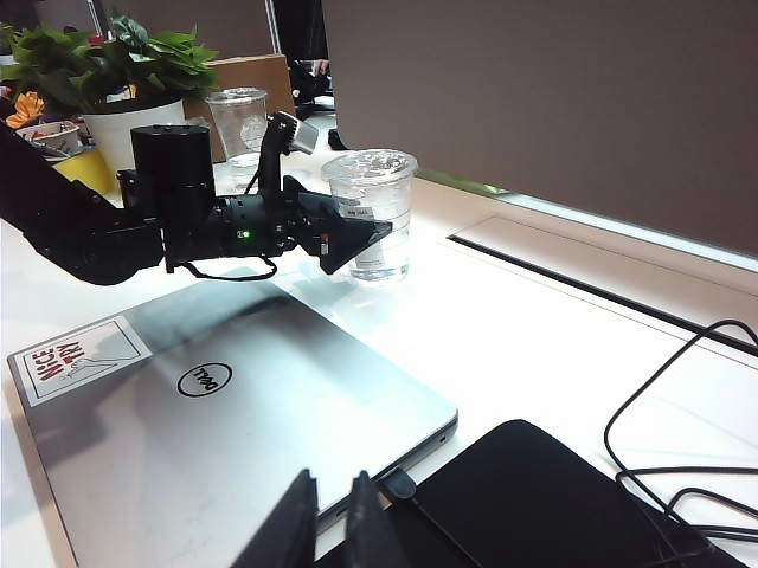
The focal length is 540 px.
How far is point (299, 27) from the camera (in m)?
1.247
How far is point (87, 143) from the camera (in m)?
1.179
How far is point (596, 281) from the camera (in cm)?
53.8
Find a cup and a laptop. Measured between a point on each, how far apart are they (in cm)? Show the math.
Cup: at (370, 180), depth ≈ 50.1 cm
Laptop: at (178, 411), depth ≈ 38.5 cm
Difference across the image ≈ 23.0 cm
Depth difference = 50.1 − 38.5 = 11.6 cm
Distance = √(difference across the image² + depth difference²) = √(23.0² + 11.6²) = 25.8 cm
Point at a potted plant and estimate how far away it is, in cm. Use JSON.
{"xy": [127, 82], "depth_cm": 87.0}
